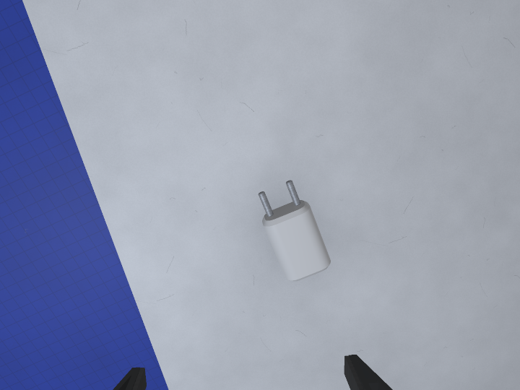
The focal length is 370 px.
Work out how far left or right the plug @ (x=295, y=237) is from the claw. I need it in centimetres. Format: JSON Use signs: + is right.
Answer:
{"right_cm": 3.4}
In which direction and by how much should the end effector translate sideways to align with the spot at pixel (x=405, y=362), in centimetres? Format: JSON Positive means right.
Answer:
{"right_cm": 12.9}
Lining up with the spot at pixel (x=40, y=96) — what's the left/right and up/down move for the gripper, in centimetres? Format: JSON Use signs: + is right and up.
Answer:
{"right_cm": -12.1, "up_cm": 9.1}
Homework: in the wrist camera image, how far above or below the gripper axis is the plug @ (x=295, y=237), in centimetres? Format: JSON Count up as positive.
Answer:
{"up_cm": 0.5}
